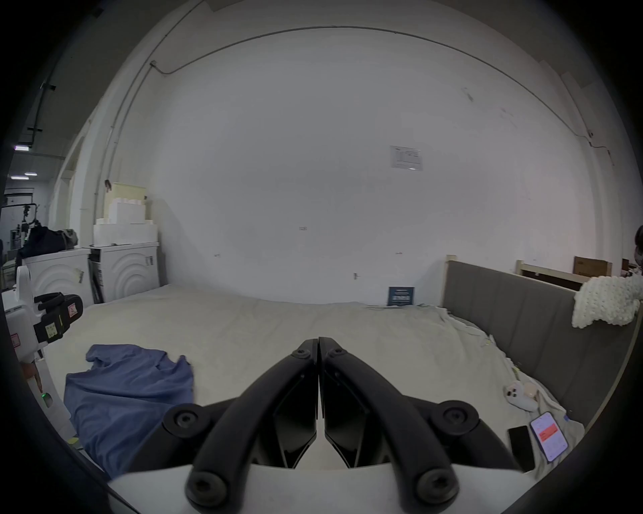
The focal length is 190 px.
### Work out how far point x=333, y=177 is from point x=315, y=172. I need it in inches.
4.7 inches

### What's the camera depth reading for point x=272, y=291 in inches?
48.9 inches

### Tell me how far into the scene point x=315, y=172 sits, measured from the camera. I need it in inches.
45.1 inches

